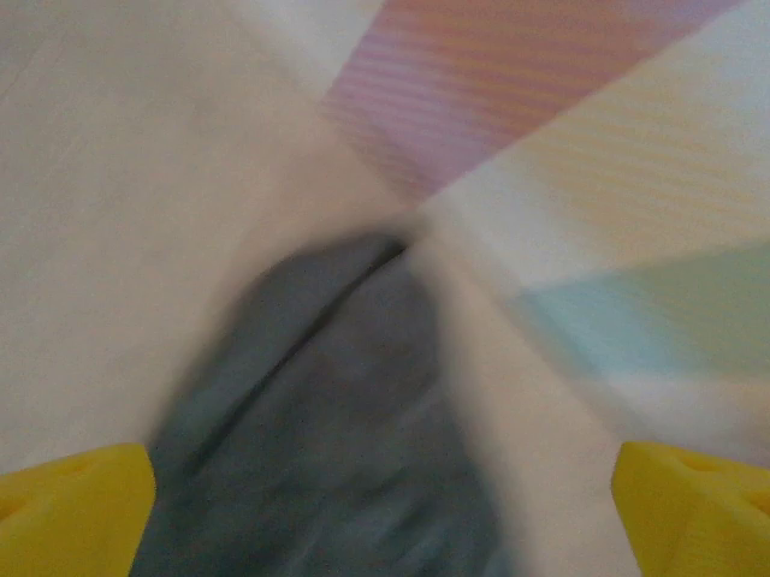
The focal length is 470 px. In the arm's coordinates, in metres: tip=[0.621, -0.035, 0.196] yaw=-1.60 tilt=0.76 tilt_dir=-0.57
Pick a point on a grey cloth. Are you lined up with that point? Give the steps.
Grey cloth: pixel (308, 457)
Where the gripper would land if lowered vertically: (237, 411)
Offset right in the image ~ 0.039 m
Offset up in the image ~ -0.025 m
Image right, in the arm's axes = (cos(yaw), sin(yaw)) = (cos(-1.60), sin(-1.60)) = (-0.029, -1.000)
Image up, in the arm's axes = (-sin(yaw), cos(yaw)) = (1.000, -0.029)
Move = offset right * image right + offset up * image up = 0.039 * (-0.029, -1.000) + (-0.025) * (1.000, -0.029) = (-0.026, -0.038) m
New position = tip + move = (0.621, -0.035) + (-0.026, -0.038) = (0.595, -0.073) m
Distance to move = sqrt((-0.026)**2 + (-0.038)**2) = 0.046 m
Lined up (within 0.02 m)? 0.046 >= 0.02, so no
